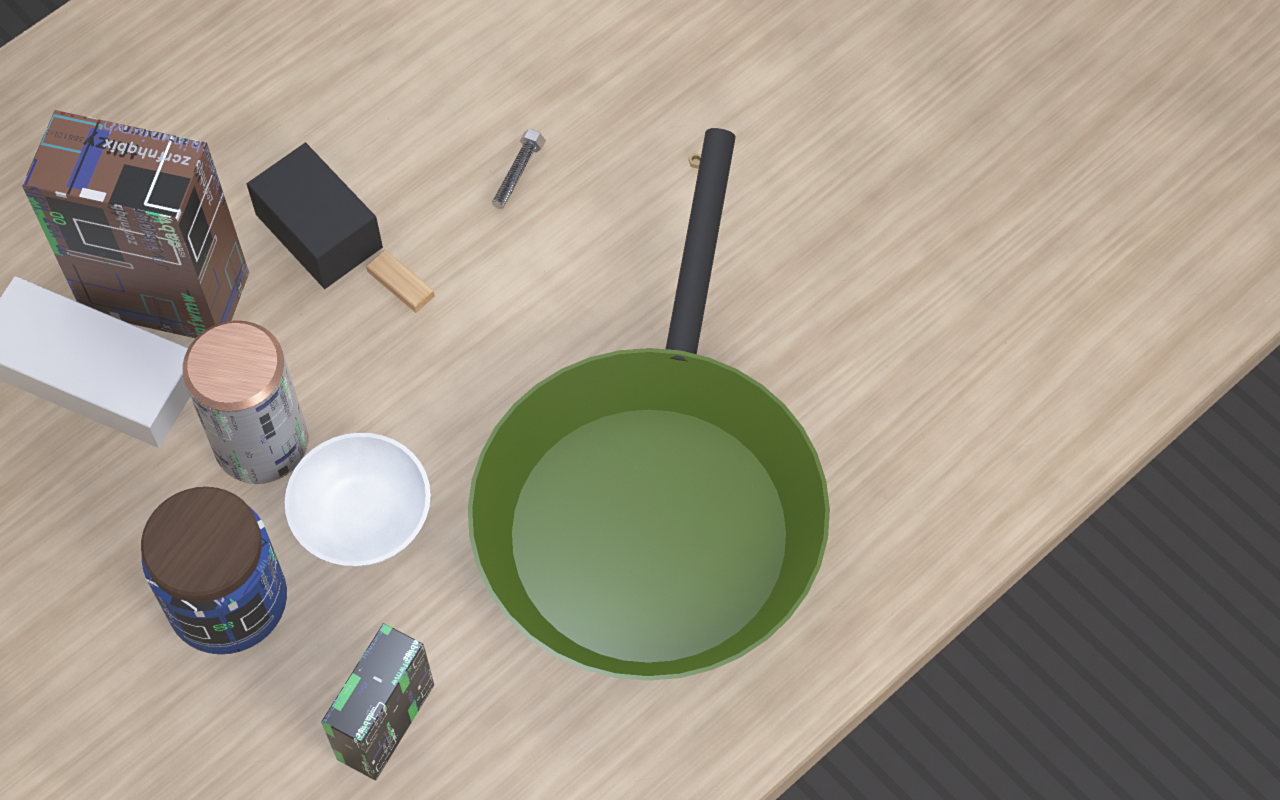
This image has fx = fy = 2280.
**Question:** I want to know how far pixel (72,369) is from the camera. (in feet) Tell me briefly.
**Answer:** Looks like 5.2 ft.

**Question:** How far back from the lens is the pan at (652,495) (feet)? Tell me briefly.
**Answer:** 5.1 ft.

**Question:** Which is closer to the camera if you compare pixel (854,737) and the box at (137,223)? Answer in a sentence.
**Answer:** The box at (137,223) is closer to the camera.

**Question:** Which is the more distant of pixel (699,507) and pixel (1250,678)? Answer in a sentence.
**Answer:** I think pixel (1250,678).

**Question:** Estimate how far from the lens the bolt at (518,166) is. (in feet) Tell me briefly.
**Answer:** About 5.5 ft.

